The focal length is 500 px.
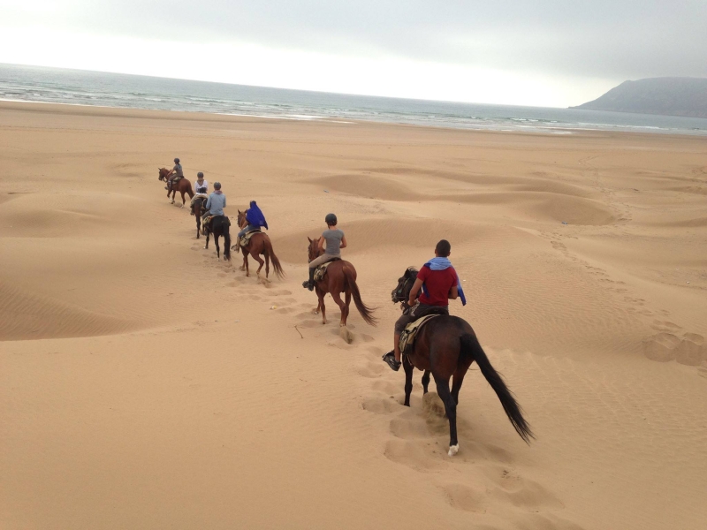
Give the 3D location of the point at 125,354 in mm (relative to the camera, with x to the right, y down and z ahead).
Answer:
(-3710, 1462, 8148)

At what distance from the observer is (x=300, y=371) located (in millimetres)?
8109

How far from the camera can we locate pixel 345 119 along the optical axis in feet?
252

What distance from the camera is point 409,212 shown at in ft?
64.3

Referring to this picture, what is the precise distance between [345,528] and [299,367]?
3943 mm

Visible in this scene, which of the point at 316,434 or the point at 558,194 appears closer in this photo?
the point at 316,434

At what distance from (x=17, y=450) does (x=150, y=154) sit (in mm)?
28895

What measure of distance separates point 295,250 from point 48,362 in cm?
956

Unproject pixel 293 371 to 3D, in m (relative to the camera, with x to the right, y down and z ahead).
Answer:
(-0.97, 1.72, 8.09)

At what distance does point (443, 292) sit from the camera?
634 centimetres

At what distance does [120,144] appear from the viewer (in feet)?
112

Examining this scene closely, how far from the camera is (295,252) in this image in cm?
1645

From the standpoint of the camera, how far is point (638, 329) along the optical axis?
32.7 feet

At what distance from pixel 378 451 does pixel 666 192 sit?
30.8 meters

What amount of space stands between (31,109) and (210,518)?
192 ft

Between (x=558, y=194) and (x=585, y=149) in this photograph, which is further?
(x=585, y=149)

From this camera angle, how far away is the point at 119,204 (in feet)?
61.5

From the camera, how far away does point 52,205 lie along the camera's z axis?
57.2ft

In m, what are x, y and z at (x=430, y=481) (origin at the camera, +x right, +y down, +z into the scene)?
(0.82, 2.29, 5.27)

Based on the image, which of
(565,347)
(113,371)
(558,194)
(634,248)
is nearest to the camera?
(113,371)

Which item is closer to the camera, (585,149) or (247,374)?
(247,374)

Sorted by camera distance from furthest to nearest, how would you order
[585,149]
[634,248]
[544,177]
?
[585,149]
[544,177]
[634,248]

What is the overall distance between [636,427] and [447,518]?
388 cm
